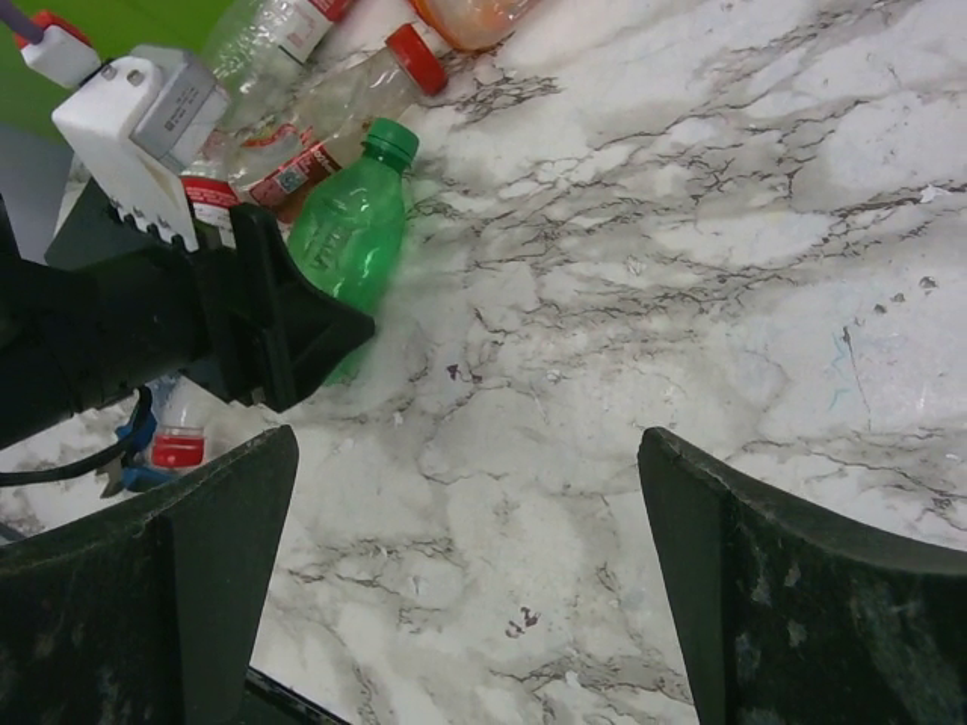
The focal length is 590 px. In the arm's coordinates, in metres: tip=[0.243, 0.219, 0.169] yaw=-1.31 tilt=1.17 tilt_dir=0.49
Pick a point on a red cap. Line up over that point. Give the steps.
Red cap: at (408, 46)
Going straight down, the gripper lands at: (637, 473)
Offset right in the picture ≈ -0.100 m
Offset up in the picture ≈ 0.248 m
Picture right, in the arm's axes = (cos(yaw), sin(yaw)) = (cos(-1.31), sin(-1.31)) = (0.258, -0.966)
Picture up, in the arm's axes = (-sin(yaw), cos(yaw)) = (0.966, 0.258)
Move = offset right × picture right + offset up × picture up = -0.100 × (0.258, -0.966) + 0.248 × (0.966, 0.258) = (0.214, 0.161) m
New position = tip + move = (0.243, 0.219) + (0.214, 0.161) = (0.457, 0.380) m
Length of the move = √(0.214² + 0.161²) = 0.268 m
Lined up already (within 0.02 m)? 0.268 ≥ 0.02, so no
